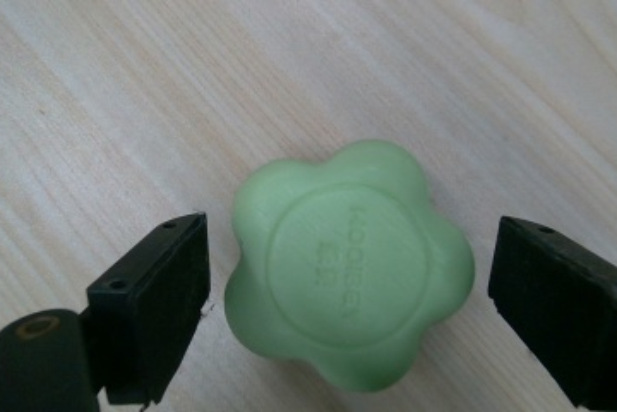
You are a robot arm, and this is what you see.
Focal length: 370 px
the flower-shaped soap grip opening = 5.9 cm
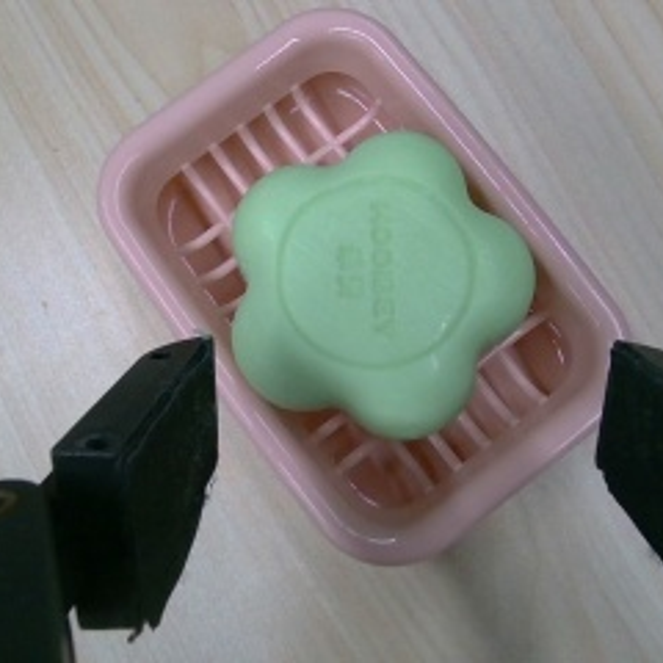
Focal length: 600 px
the green flower-shaped soap grip opening = 5.8 cm
